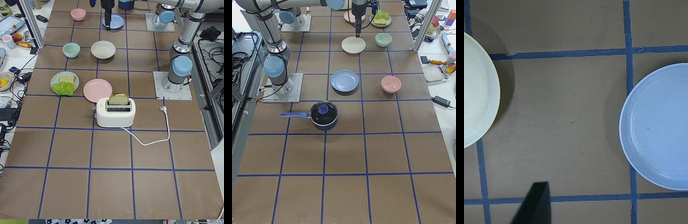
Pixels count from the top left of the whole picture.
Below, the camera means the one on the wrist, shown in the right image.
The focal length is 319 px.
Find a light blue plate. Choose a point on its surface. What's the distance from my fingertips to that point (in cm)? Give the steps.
Where the fingertips would meet: at (645, 187), depth ≈ 16.0 cm
Light blue plate: at (686, 126), depth ≈ 49.9 cm
Forward = object depth − fingertip depth = 49.9 − 16.0 = 33.9 cm
Right of the fingertips ≈ 8.9 cm
Down from the fingertips ≈ 2.7 cm
Straight-line distance = √(forward² + right² + down²) = √(33.9² + 8.9² + 2.7²) = 35.2 cm
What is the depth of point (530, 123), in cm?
50.4
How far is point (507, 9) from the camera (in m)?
0.480
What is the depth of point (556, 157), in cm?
51.1
